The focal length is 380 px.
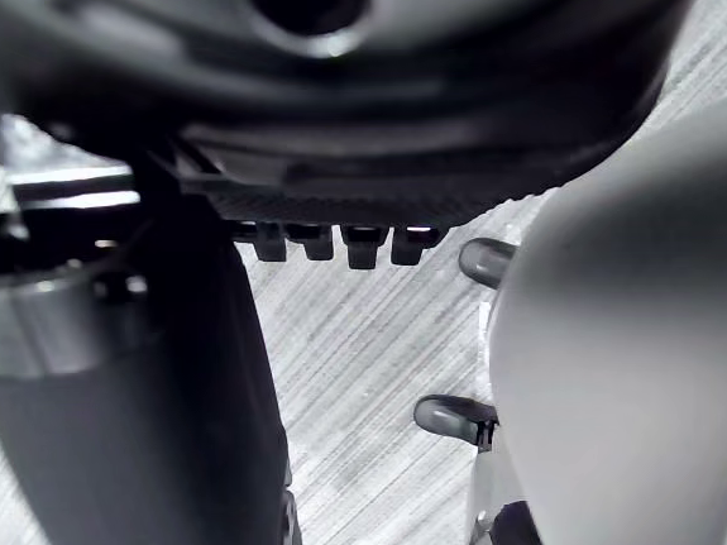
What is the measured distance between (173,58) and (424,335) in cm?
57.6

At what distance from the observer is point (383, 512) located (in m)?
0.673

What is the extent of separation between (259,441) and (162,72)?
6.7cm

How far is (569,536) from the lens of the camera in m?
0.115

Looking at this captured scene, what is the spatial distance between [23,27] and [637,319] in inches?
6.73

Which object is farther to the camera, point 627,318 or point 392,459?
point 392,459

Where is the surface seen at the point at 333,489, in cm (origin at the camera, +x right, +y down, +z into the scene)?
(-5.5, 39.6, 68.9)

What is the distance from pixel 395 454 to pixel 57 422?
66.7 cm

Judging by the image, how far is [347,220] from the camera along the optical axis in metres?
0.079

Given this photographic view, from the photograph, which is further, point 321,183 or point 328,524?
point 328,524

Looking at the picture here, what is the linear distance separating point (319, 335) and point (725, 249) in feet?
1.832

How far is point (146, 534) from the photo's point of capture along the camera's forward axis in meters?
0.064

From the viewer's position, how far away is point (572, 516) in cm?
11.7

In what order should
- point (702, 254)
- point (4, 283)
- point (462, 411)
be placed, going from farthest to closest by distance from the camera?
point (462, 411)
point (702, 254)
point (4, 283)

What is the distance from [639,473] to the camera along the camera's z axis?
0.356 ft

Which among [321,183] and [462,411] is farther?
[462,411]

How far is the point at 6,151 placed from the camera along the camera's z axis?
52 millimetres

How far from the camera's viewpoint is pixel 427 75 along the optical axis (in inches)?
1.88

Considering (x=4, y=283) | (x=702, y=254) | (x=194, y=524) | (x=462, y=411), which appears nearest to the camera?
(x=4, y=283)

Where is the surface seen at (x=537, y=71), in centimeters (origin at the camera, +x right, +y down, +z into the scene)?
(2.2, -2.6, 4.8)

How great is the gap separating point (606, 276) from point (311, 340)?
536 mm

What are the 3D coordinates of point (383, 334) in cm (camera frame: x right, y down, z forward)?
(3.2, 10.0, 61.1)

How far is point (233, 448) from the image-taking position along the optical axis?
7.1 cm
